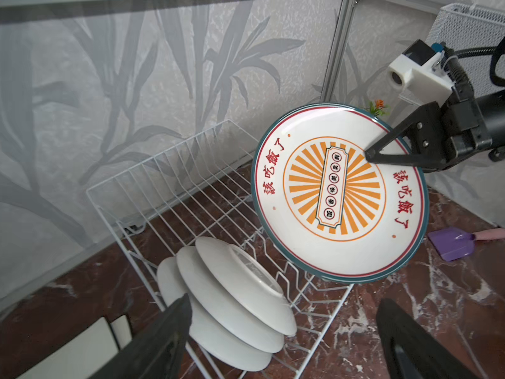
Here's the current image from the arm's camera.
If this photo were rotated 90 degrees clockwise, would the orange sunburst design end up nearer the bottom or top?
bottom

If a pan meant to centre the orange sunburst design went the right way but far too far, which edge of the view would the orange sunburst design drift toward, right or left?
left

